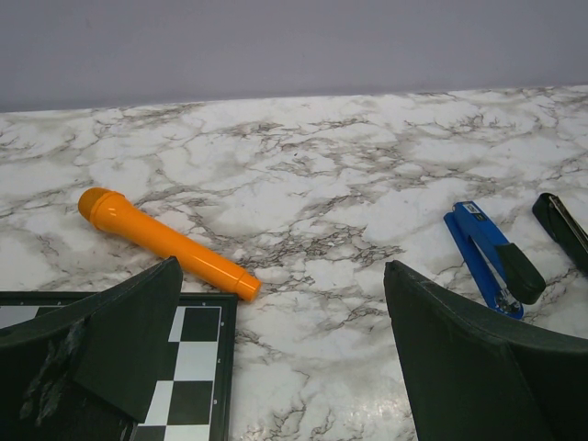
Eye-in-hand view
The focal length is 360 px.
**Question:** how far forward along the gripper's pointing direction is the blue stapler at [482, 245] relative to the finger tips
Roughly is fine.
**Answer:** 16 cm.

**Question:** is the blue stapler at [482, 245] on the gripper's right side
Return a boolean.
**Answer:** True

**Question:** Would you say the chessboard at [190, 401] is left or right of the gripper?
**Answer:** Left.

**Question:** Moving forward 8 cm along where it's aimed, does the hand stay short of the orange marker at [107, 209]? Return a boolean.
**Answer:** True

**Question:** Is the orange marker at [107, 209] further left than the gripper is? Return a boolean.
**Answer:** True

